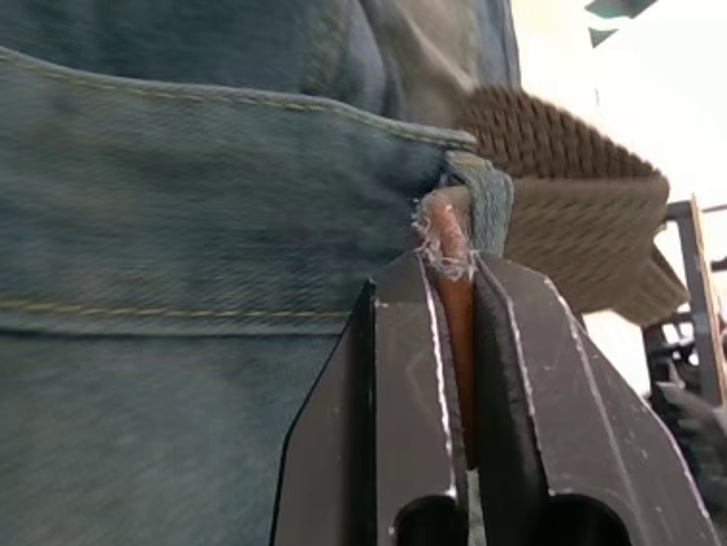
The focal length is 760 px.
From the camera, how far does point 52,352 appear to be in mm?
114

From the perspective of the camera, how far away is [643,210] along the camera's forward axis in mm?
248

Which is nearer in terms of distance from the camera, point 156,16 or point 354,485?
point 354,485

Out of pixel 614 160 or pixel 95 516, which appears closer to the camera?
pixel 95 516

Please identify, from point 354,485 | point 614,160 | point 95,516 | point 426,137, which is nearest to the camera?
point 354,485

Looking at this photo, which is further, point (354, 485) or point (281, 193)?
point (281, 193)

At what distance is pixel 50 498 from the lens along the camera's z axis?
0.110 meters

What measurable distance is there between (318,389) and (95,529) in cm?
6.1

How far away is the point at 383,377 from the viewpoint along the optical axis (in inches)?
2.74

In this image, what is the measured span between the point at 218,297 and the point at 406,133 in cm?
5.3

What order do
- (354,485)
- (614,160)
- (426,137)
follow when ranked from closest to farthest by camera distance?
(354,485)
(426,137)
(614,160)

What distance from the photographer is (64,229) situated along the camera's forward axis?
0.386ft

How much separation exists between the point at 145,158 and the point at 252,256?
27 mm

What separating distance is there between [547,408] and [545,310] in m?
0.015

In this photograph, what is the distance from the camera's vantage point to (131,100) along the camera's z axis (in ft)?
0.411

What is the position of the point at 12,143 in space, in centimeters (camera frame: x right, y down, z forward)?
(-5.2, -1.9, 11.2)

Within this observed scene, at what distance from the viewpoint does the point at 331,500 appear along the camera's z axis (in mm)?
63

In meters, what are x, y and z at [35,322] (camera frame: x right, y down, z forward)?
(-0.048, 0.007, 0.112)

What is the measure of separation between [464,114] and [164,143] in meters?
0.152

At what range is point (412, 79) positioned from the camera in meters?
0.266

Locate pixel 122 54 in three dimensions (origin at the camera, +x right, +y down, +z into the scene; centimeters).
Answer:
(-4.4, -4.0, 13.7)

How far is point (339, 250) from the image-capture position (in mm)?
152
